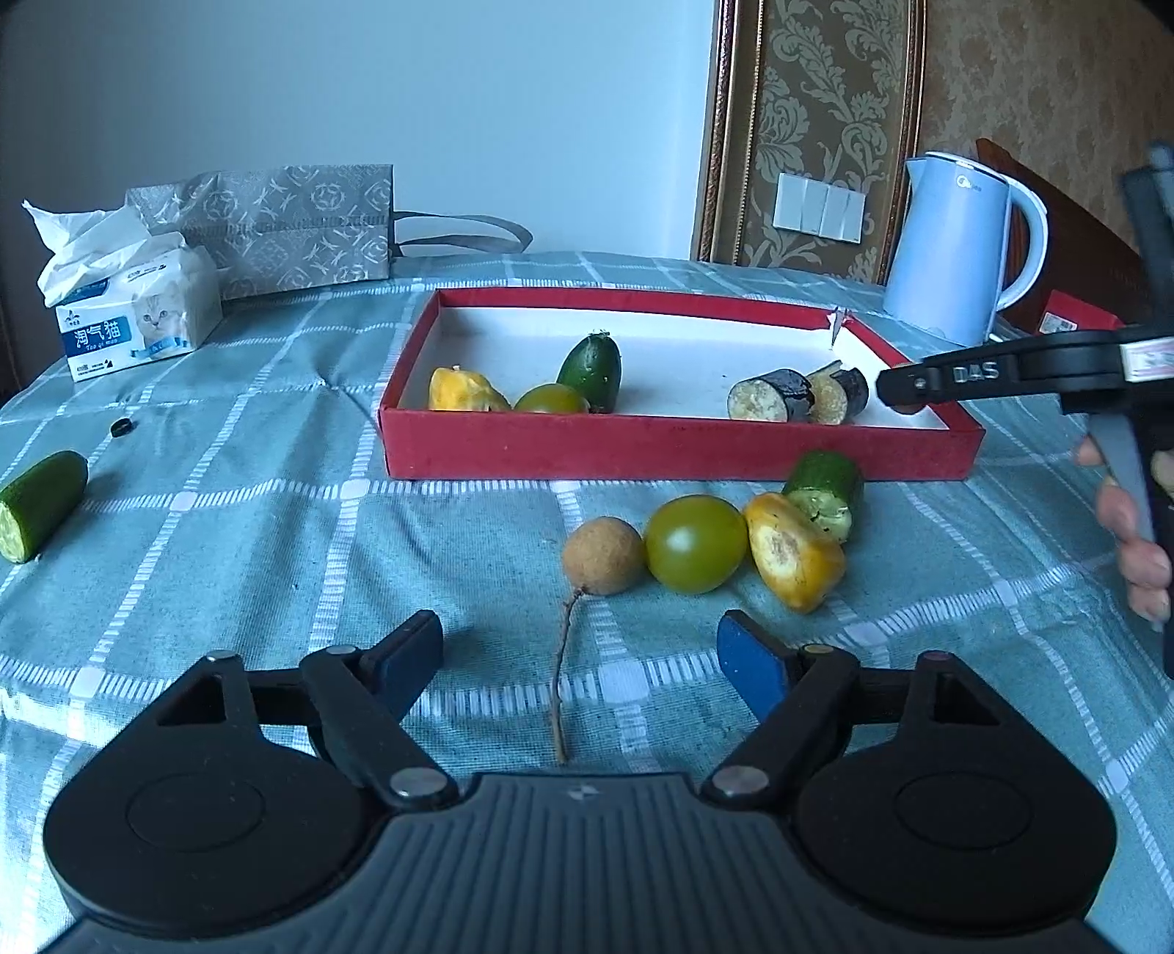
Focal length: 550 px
Not the length, the width: how wide is the green tomato located at (695, 538), in centimeters?
Answer:
3.3
depth from camera for the red tray
Measure in centimeters.
Answer:
37.5
How do the blue kettle and the tissue pack located at (156, 310) compare, which is closer to the camera?
Answer:
tissue pack
